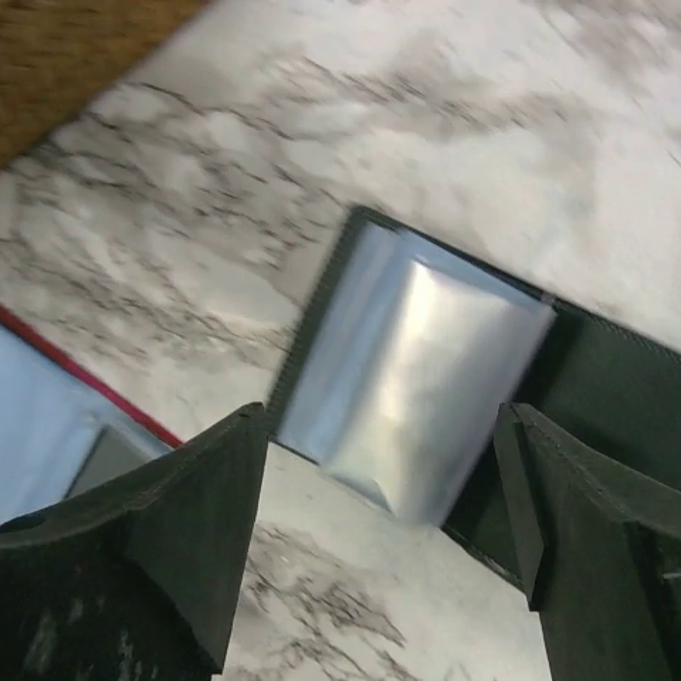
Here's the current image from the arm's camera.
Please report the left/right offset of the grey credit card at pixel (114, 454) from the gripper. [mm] left 120mm
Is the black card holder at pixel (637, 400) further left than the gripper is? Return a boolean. false
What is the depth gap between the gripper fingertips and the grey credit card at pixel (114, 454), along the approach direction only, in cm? 3.7cm
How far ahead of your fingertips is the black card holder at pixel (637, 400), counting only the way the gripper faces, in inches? 1.4in
